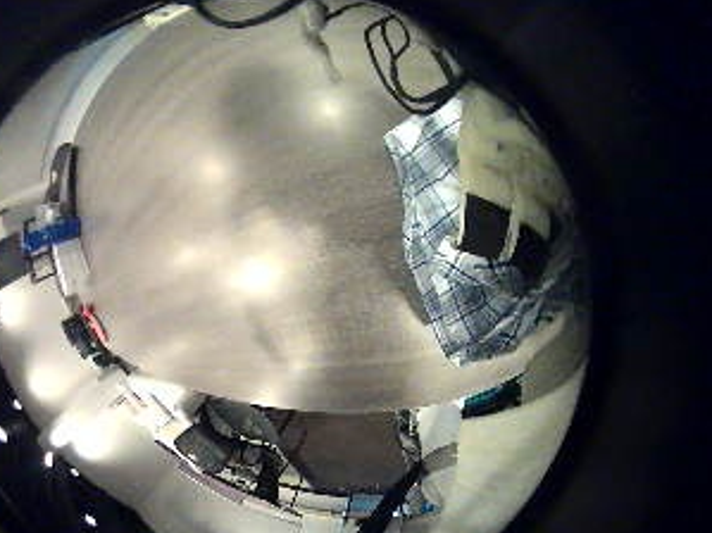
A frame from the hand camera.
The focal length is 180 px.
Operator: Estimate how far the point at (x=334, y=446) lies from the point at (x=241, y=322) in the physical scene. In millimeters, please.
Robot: 1782 mm
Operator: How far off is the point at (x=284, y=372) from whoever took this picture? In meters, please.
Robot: 0.210 m
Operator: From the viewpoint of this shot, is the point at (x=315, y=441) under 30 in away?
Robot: nope
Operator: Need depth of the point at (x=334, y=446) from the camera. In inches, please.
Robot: 44.8 in
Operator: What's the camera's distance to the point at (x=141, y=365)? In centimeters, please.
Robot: 21.6 cm
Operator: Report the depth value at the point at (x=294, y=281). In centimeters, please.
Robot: 18.3 cm
